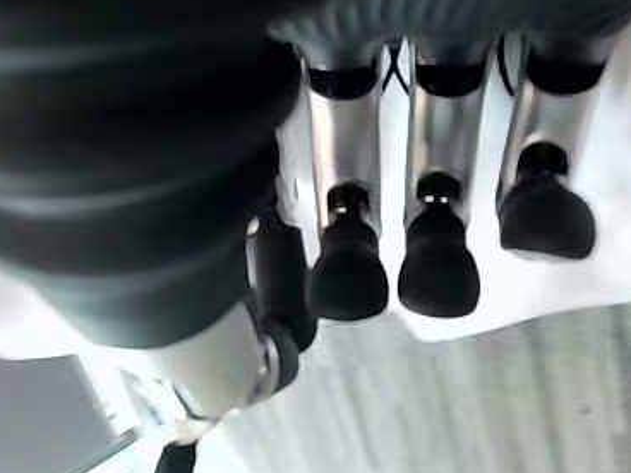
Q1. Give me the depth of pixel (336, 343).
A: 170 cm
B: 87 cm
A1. B

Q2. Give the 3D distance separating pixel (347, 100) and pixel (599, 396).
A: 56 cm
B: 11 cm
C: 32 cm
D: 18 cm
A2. A

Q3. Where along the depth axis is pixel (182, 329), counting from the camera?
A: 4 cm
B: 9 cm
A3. B

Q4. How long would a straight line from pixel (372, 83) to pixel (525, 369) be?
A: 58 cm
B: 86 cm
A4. A

